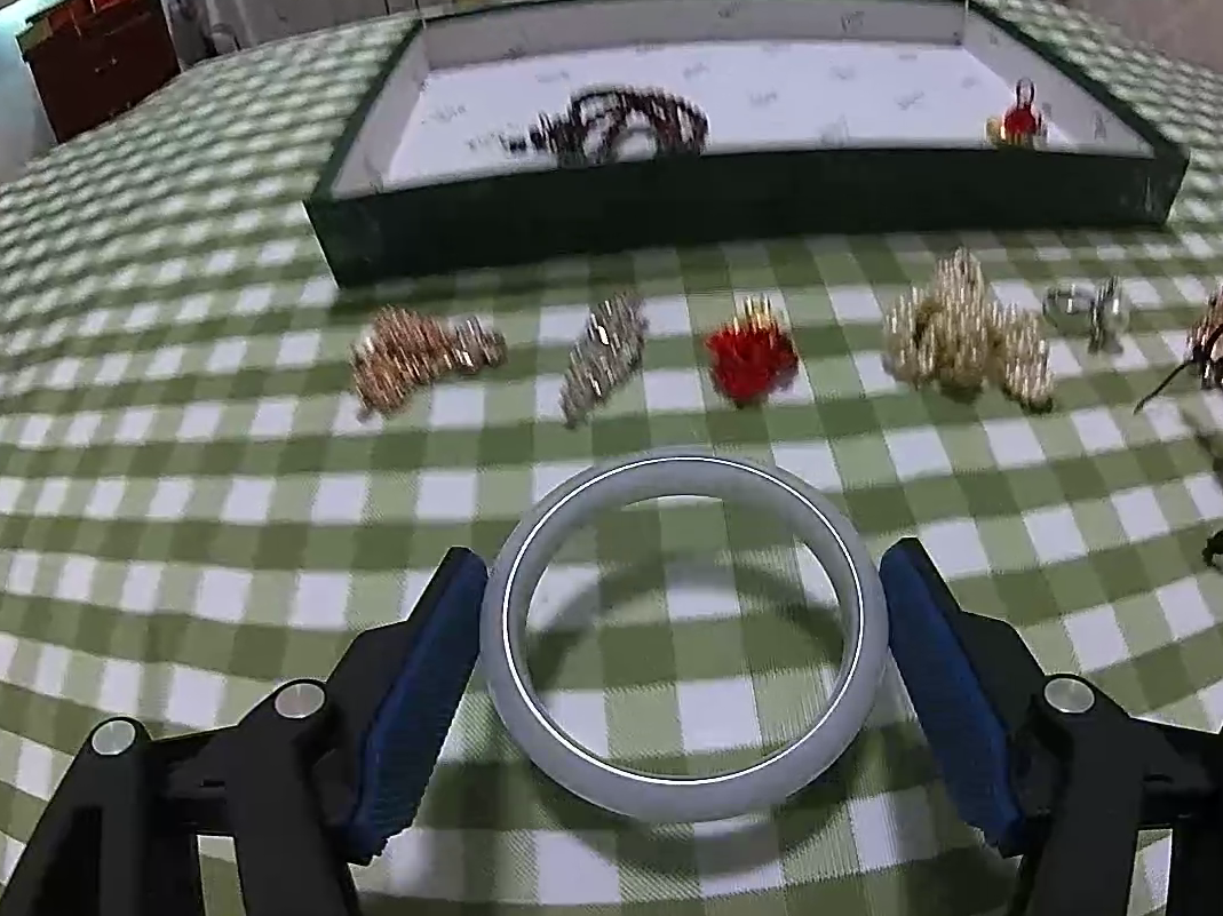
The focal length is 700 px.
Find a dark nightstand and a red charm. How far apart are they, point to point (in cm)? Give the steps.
Dark nightstand: pixel (126, 45), depth ≈ 134.9 cm
Red charm: pixel (755, 355), depth ≈ 17.9 cm
Difference across the image ≈ 186.7 cm
Depth difference = 134.9 − 17.9 = 117.0 cm
Distance = √(difference across the image² + depth difference²) = √(186.7² + 117.0²) = 220.3 cm
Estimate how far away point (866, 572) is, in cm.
11.4
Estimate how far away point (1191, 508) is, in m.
0.152
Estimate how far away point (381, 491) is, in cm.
16.1
